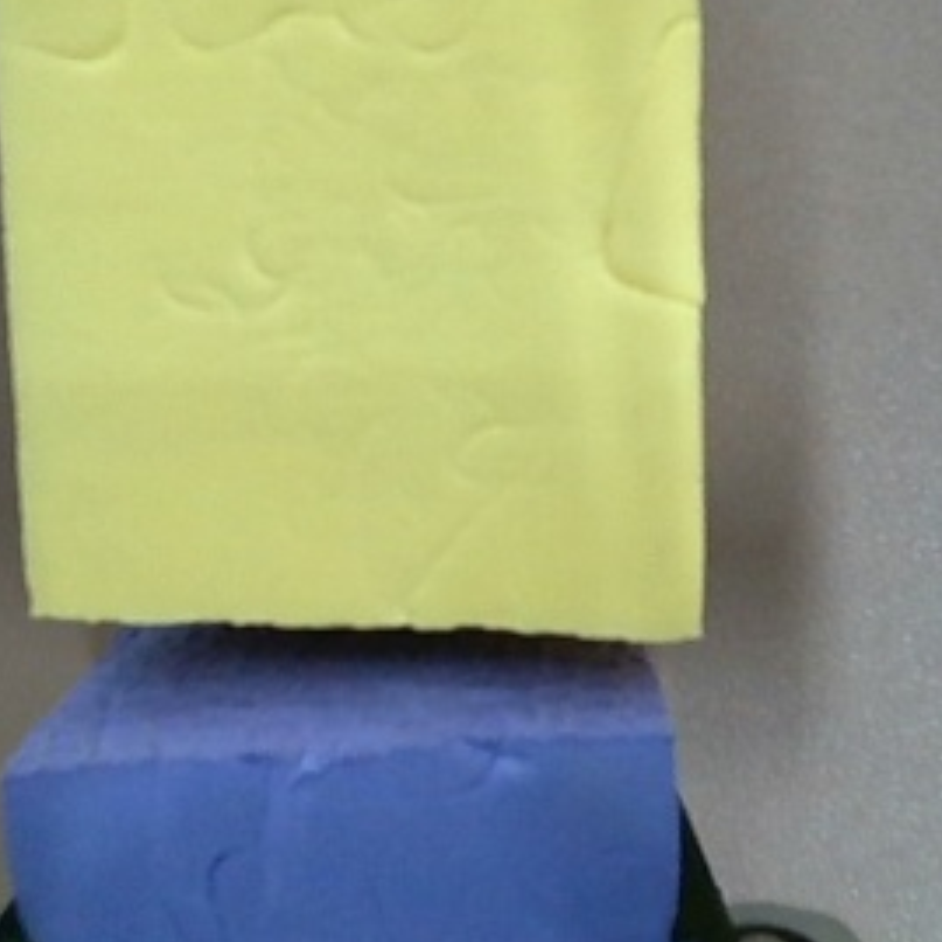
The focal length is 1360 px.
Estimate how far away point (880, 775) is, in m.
0.169
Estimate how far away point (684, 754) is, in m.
0.172
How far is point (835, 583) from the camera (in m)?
0.168
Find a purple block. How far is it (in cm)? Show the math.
Pixel: (348, 884)
Opposite edges: (19, 896), (674, 896)
Apparent size = 674 - 19 = 655 px
Physical size: about 5.5 cm
Depth = focal length * physical size / apparent size = 1360 * 5.5 / 655 = 11.4 cm
